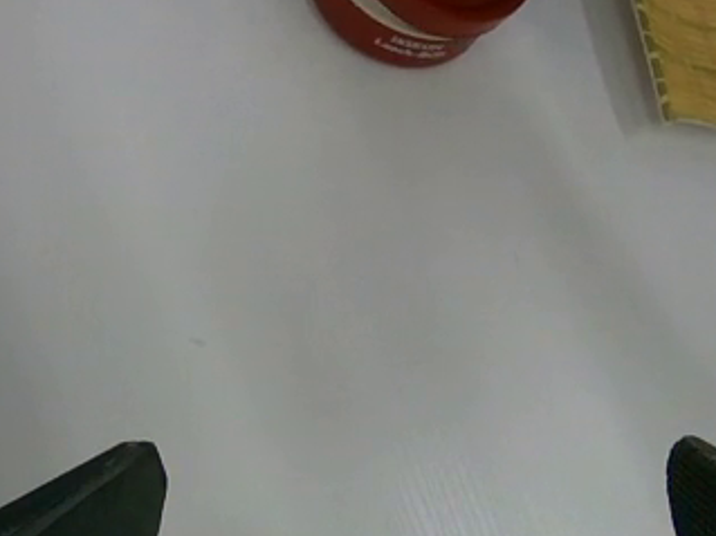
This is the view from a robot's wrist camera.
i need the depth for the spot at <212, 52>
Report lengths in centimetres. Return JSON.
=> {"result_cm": 48.7}
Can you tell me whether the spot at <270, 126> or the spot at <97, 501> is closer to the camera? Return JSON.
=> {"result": "spot at <97, 501>"}
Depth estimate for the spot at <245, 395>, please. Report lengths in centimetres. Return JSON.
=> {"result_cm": 43.2}
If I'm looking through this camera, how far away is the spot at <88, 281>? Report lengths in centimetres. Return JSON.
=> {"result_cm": 42.7}
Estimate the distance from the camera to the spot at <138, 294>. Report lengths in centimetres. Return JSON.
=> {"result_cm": 43.2}
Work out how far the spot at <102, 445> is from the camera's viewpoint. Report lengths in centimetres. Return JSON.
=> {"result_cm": 40.4}
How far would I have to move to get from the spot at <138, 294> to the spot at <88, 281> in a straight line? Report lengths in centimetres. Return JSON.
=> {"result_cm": 2.4}
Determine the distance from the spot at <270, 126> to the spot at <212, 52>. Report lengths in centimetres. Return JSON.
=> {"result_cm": 5.0}
